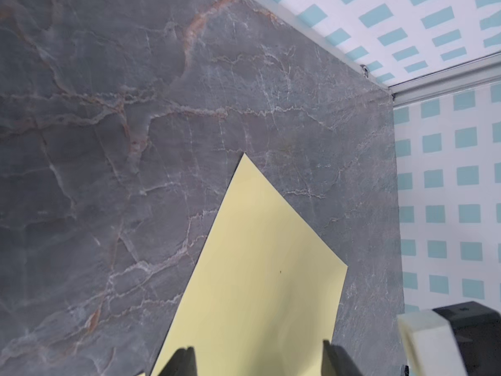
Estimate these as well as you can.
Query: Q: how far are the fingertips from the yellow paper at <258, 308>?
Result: Approximately 0.114 m
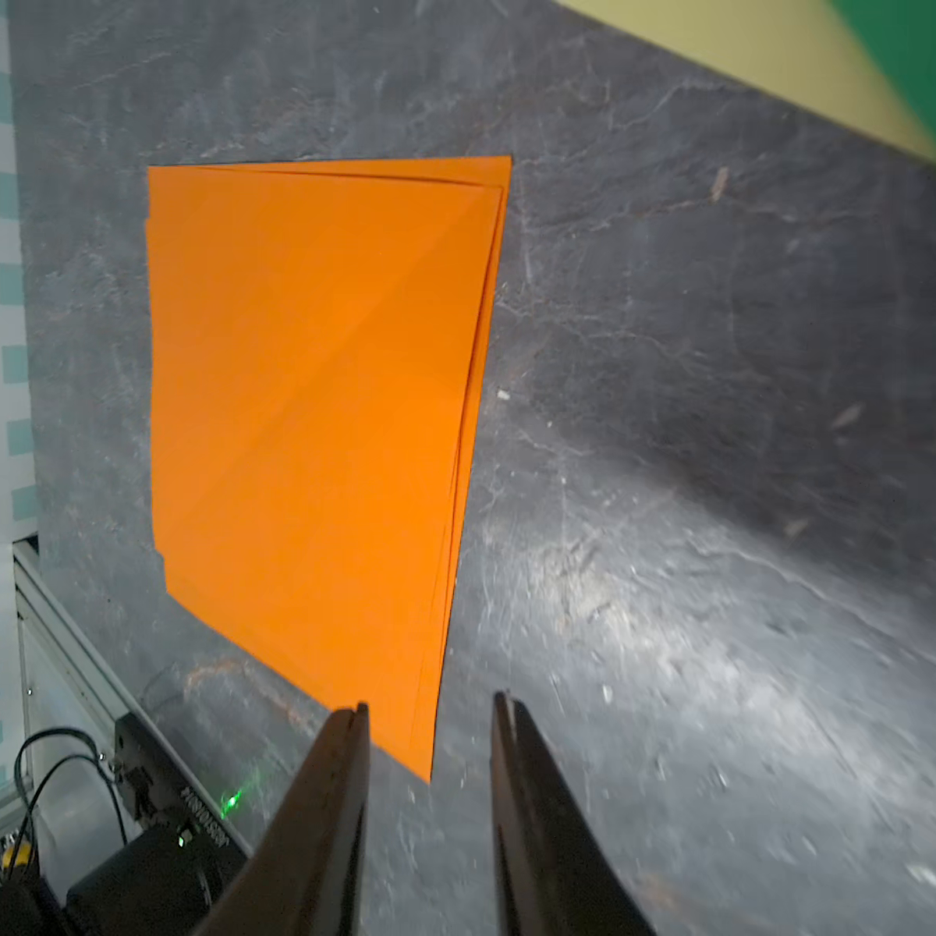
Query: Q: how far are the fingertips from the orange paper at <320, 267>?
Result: Approximately 0.154 m
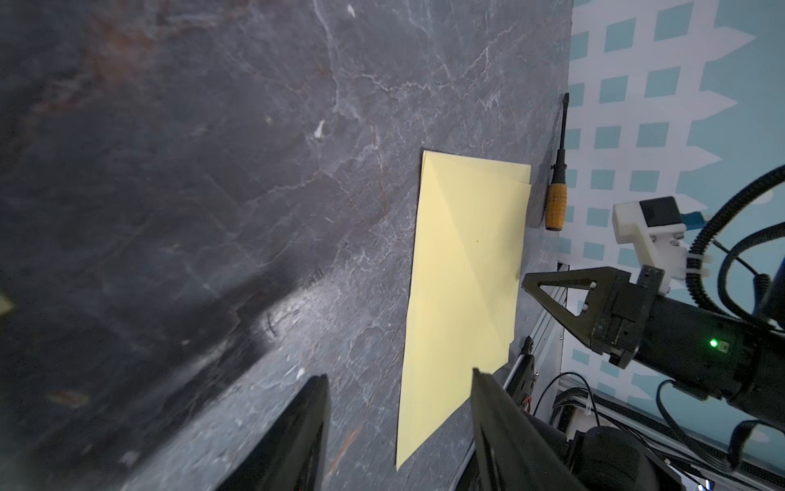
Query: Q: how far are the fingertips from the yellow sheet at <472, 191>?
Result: Approximately 0.150 m
